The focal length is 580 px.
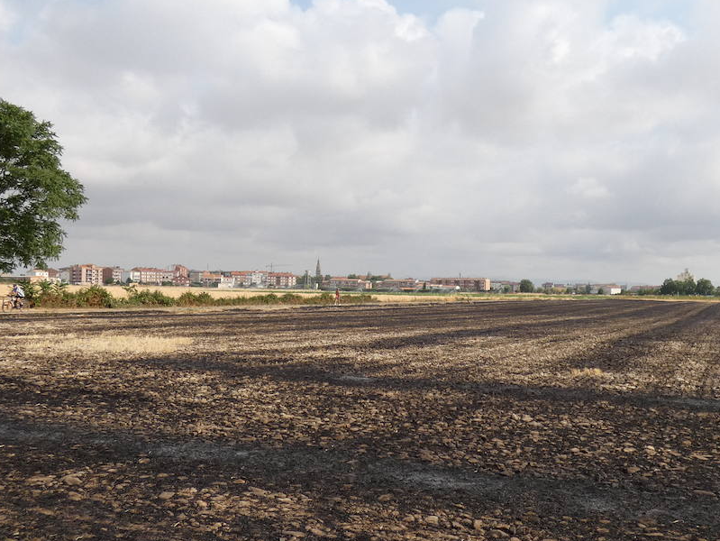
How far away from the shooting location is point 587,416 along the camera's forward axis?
7.13 metres

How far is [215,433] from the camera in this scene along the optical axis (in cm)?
619

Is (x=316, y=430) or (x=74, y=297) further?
(x=74, y=297)

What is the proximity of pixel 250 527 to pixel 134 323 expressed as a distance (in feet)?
71.3

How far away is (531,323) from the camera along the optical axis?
28.4 metres

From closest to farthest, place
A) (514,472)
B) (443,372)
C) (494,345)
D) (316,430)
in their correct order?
(514,472) → (316,430) → (443,372) → (494,345)

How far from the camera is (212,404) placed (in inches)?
303

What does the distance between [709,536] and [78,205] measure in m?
38.1

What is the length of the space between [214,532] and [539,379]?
773 cm

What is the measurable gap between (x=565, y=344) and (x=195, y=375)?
1107 cm

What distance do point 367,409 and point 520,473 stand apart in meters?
2.89

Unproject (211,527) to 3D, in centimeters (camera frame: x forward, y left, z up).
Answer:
(368, 93, -162)

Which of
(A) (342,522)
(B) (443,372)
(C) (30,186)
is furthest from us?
(C) (30,186)

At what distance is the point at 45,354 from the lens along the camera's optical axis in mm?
12552

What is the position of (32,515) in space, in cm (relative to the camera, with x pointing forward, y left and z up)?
(388, 212, -160)

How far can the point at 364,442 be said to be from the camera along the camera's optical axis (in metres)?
5.87

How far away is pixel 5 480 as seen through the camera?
4628 mm

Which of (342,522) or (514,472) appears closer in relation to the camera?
(342,522)

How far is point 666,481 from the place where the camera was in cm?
465

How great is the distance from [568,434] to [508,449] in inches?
41.0

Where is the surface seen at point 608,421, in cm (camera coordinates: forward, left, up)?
(683, -302, -184)

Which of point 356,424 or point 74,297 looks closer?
point 356,424

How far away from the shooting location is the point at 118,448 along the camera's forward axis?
5.58 meters
